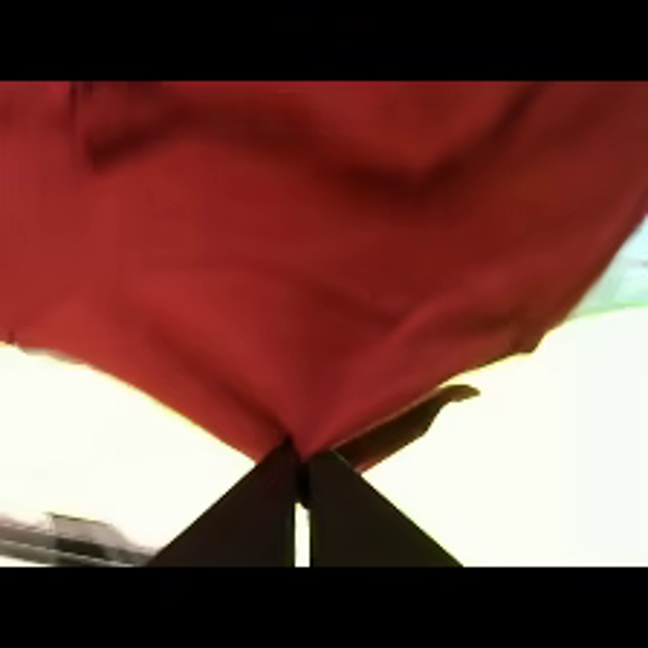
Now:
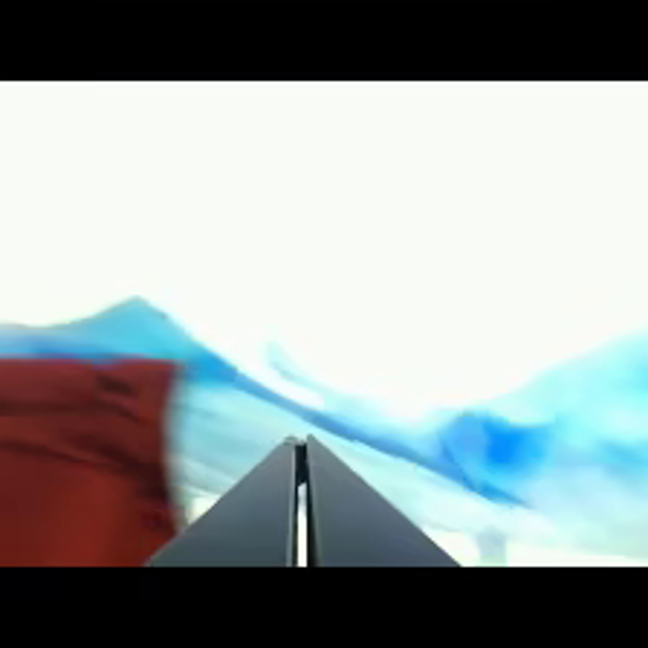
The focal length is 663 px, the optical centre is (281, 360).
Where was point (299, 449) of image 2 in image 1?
on the gripper
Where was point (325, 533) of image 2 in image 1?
on the gripper
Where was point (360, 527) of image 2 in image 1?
on the gripper
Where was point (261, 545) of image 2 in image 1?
on the gripper
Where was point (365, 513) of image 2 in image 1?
on the gripper
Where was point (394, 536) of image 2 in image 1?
on the gripper
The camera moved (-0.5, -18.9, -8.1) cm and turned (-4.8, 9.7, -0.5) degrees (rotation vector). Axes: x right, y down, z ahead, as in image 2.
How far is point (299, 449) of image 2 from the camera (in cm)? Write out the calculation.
In image 1: it moves with the camera, so can't triangulate
Depth by eye ≈ 15.5 cm
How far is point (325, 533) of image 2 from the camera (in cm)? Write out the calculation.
In image 1: it moves with the camera, so can't triangulate
Depth by eye ≈ 11.0 cm
